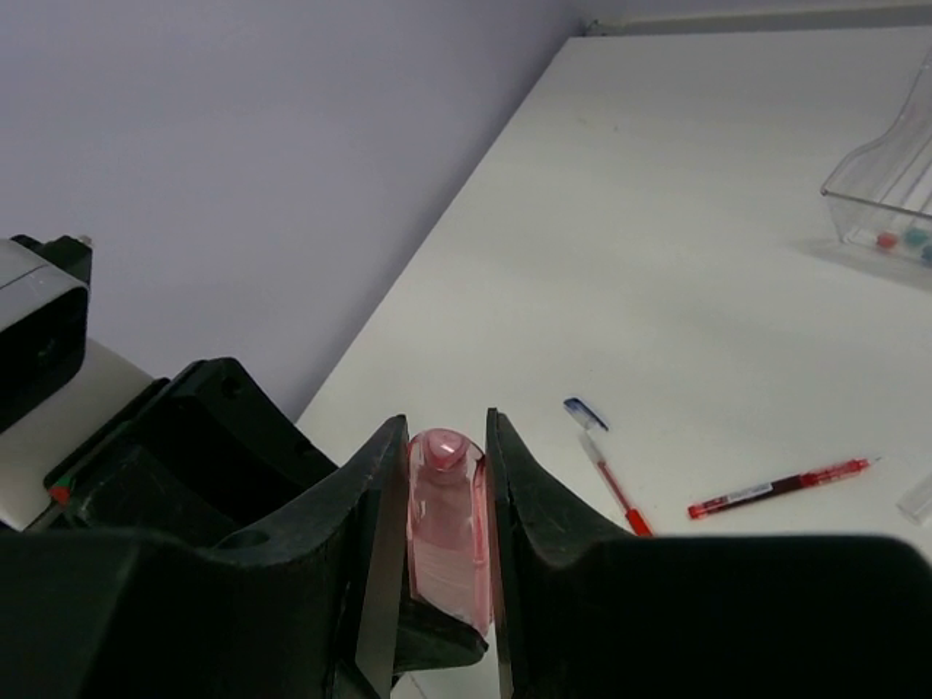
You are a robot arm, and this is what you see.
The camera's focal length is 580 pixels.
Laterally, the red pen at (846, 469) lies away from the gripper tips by 0.244 m right.
